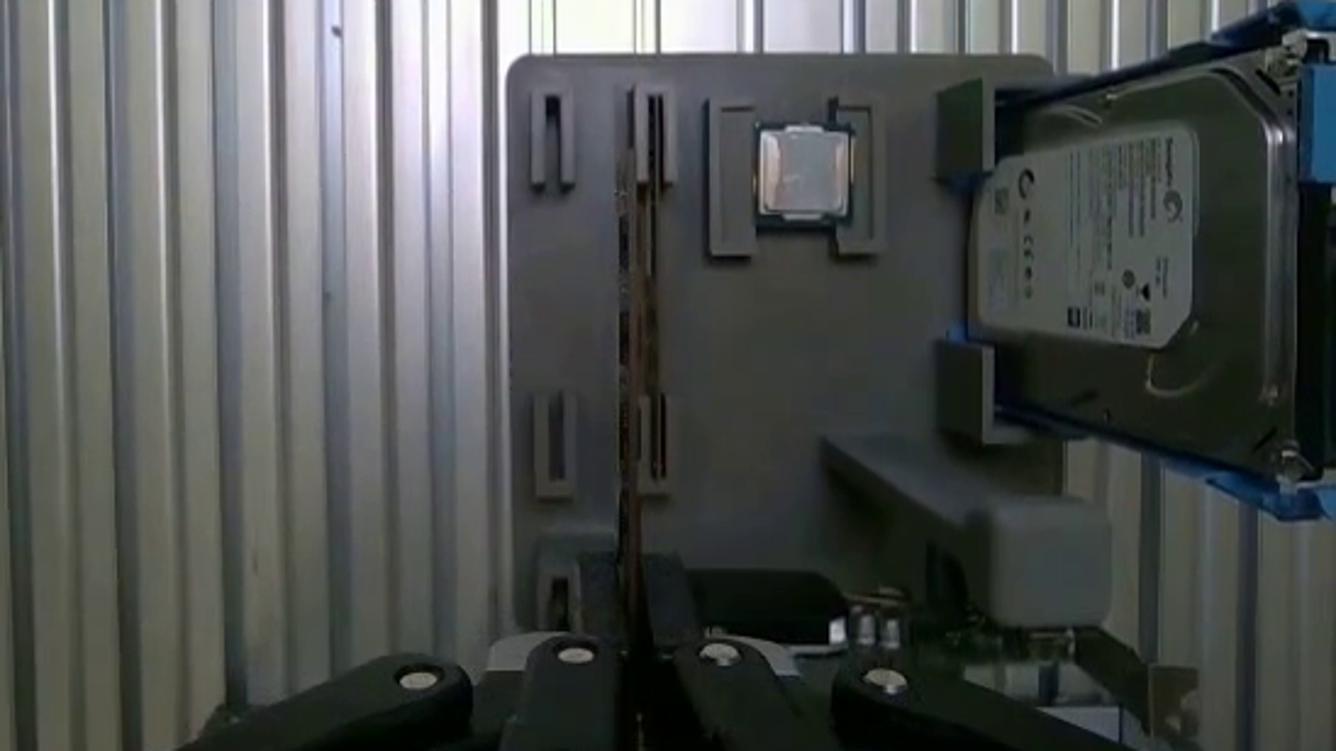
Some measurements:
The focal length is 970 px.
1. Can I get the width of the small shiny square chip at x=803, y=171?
3.4 centimetres
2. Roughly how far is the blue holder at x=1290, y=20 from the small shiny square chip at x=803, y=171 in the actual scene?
15.3 centimetres
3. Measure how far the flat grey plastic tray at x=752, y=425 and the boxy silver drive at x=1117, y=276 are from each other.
13.5 centimetres
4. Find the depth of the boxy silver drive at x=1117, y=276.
27.2 centimetres
